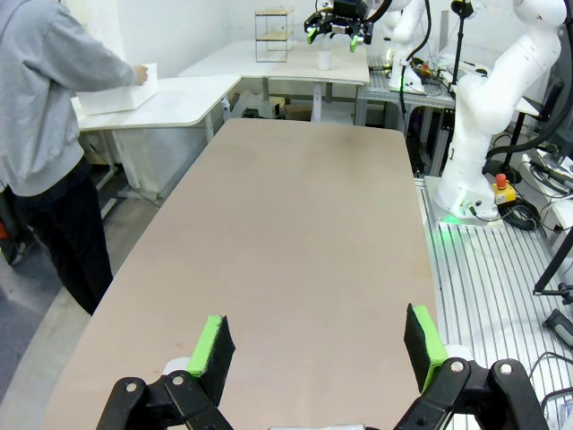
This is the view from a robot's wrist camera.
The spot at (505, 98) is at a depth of 635 millimetres.
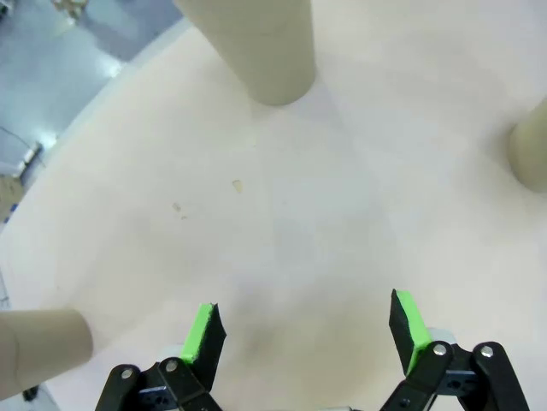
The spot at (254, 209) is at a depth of 256 millimetres.
